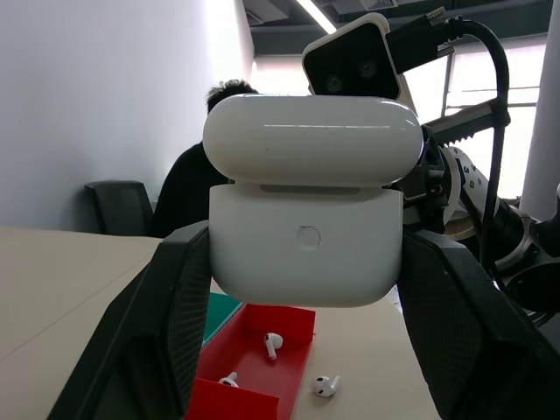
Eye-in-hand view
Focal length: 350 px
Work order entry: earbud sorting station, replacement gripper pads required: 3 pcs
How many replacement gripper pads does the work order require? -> 3 pcs
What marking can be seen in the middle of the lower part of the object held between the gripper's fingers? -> A small round circle
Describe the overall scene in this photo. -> A black gripper holds a glossy white earbud case close to the camera above a light-coloured table. Below it are a red tray and some white earbuds, and behind it are a person in dark clothing, a chair and a robot arm with a camera and cables. The room has pale walls, bright windows and a ceiling light.
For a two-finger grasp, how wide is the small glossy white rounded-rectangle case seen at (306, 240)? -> roughly 50 millimetres
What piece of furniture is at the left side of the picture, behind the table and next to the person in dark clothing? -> A dark chair
